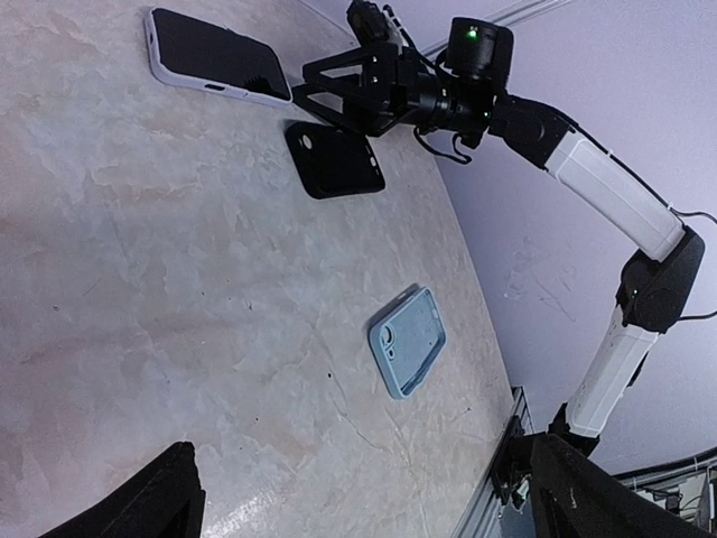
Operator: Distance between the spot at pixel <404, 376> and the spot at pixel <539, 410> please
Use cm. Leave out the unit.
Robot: 53.0
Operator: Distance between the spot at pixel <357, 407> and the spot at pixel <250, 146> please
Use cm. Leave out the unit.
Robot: 22.6
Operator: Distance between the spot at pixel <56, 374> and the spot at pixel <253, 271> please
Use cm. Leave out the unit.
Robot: 14.8
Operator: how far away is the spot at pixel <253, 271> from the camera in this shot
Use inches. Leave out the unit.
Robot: 10.3
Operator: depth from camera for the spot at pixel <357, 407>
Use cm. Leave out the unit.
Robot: 30.6
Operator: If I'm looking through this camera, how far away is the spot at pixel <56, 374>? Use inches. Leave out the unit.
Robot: 5.3
